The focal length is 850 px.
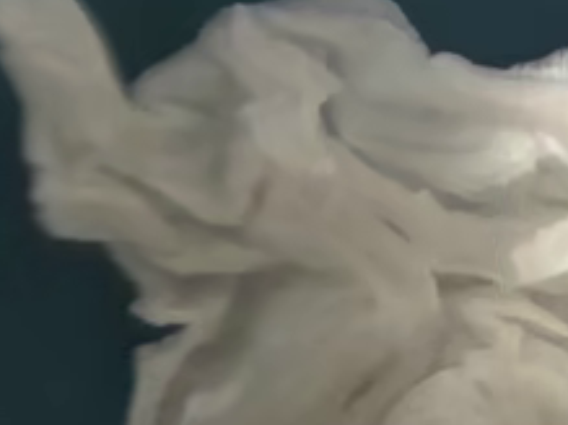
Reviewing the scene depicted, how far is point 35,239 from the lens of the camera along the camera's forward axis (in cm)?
11.8

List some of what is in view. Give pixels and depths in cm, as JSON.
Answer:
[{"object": "crumpled white tissue", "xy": [439, 320], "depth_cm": 10.1}]

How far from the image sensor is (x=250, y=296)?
11.0 cm

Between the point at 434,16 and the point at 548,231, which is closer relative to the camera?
the point at 548,231

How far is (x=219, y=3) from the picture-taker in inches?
4.80

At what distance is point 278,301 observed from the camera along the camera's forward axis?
10.8cm

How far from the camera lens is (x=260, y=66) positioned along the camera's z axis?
0.112 meters

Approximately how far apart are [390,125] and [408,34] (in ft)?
0.047

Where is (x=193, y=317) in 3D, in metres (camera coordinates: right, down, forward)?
(-0.011, 0.013, 0.113)

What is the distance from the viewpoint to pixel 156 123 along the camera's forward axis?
115 millimetres

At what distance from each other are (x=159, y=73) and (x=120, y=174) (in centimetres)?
1.4

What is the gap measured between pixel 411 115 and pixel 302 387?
0.119 feet

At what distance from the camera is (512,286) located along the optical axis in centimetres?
10.0

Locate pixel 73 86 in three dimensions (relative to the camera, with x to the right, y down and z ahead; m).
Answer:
(-0.025, -0.016, 0.117)

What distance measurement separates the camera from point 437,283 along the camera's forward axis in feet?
0.336
